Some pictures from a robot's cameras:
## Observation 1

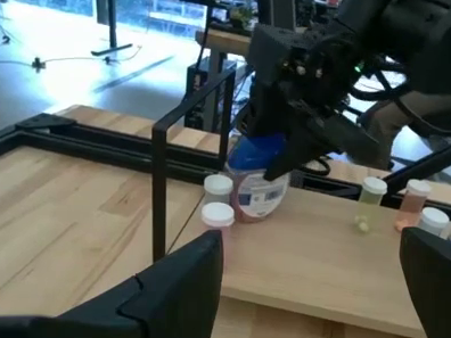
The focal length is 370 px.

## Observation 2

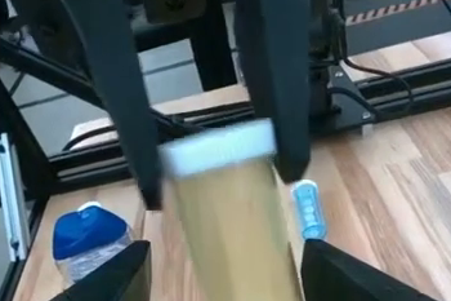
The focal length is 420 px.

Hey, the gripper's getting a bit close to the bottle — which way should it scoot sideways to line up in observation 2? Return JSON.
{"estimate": "left"}

